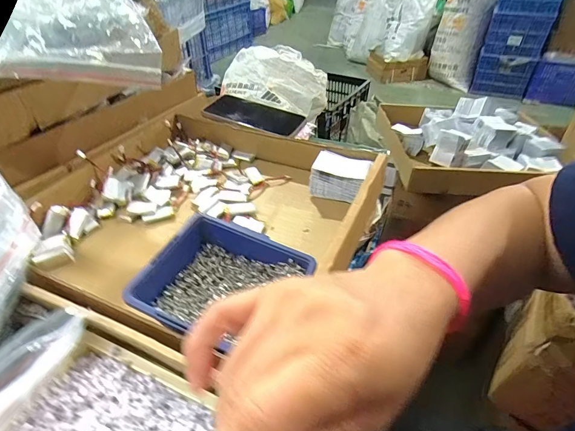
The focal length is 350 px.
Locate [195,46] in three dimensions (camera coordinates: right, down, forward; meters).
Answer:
(-0.435, -0.795, 1.662)

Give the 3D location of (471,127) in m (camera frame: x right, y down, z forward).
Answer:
(0.435, -0.208, 0.845)

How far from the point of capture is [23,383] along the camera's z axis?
0.835 feet

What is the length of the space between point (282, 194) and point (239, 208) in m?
0.075

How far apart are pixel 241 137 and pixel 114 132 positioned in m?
0.204

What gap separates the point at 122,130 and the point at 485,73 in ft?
8.680

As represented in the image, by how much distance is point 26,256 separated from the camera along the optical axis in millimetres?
333

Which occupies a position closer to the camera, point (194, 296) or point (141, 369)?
point (141, 369)

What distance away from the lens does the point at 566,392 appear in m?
0.537

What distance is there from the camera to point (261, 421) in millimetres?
109

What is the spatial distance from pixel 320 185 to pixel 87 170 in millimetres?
319

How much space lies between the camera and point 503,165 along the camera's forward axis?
0.737m

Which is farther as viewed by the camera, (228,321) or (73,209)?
(73,209)

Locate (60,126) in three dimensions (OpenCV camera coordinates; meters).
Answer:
(-0.316, -0.123, 0.487)

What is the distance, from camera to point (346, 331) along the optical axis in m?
0.128

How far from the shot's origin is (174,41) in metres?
0.605

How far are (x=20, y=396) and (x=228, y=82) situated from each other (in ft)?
4.163

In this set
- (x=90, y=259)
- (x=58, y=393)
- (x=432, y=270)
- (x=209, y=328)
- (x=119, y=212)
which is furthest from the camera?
(x=119, y=212)

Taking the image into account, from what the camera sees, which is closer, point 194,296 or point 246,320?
point 246,320

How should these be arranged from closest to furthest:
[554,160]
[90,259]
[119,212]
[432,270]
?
[432,270]
[90,259]
[119,212]
[554,160]

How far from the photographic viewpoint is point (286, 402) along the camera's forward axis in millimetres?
112

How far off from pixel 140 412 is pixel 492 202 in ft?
1.007

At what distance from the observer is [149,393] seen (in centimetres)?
27.5
